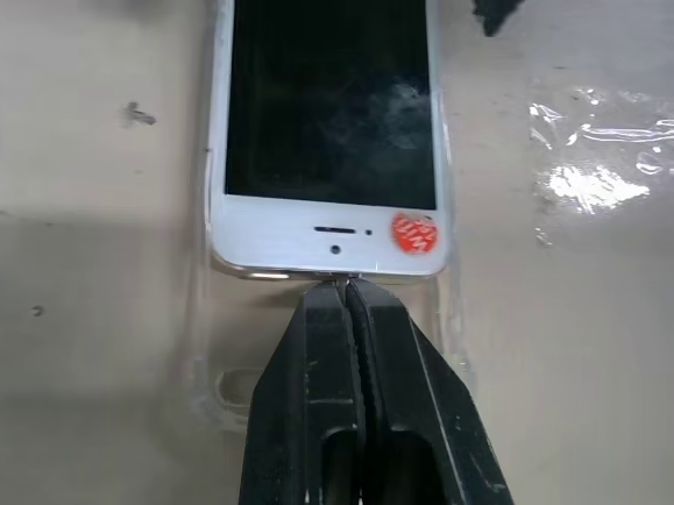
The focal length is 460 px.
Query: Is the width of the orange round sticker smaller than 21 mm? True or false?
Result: true
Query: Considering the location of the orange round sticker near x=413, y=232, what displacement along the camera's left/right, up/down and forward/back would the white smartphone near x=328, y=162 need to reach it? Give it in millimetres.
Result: right: 19 / down: 16 / back: 1
